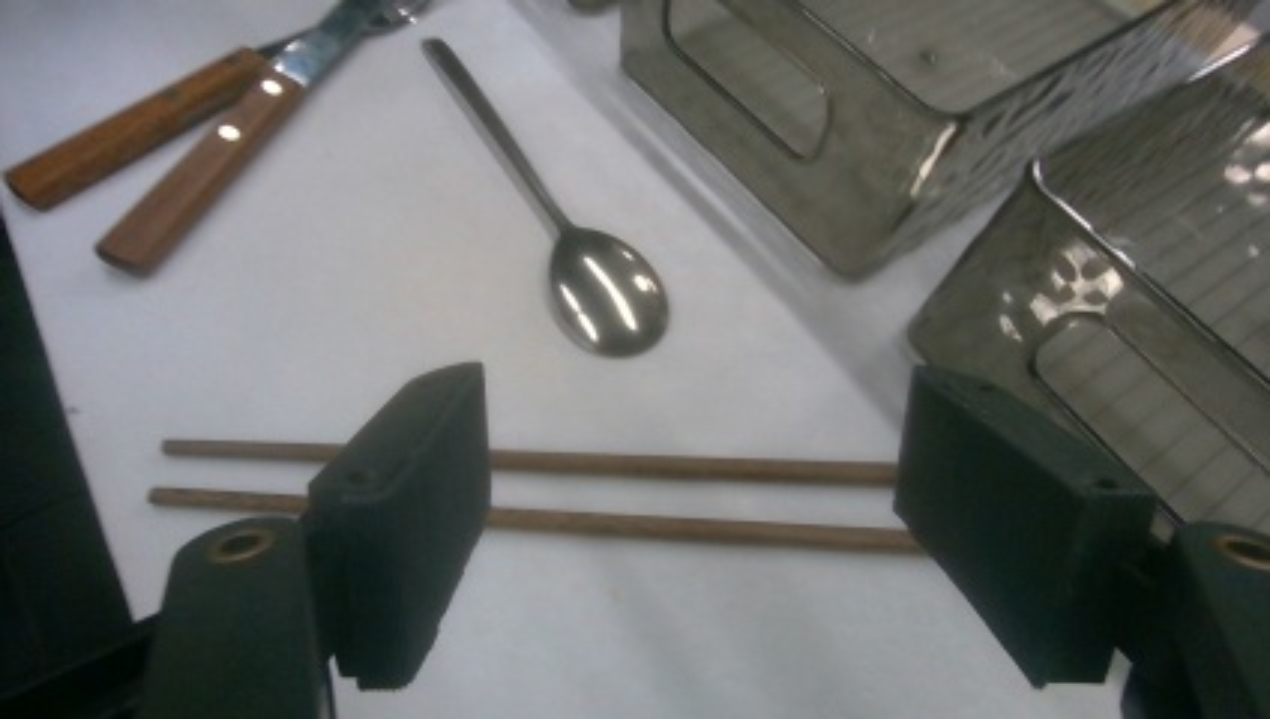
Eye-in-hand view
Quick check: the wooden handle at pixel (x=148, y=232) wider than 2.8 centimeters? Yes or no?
no
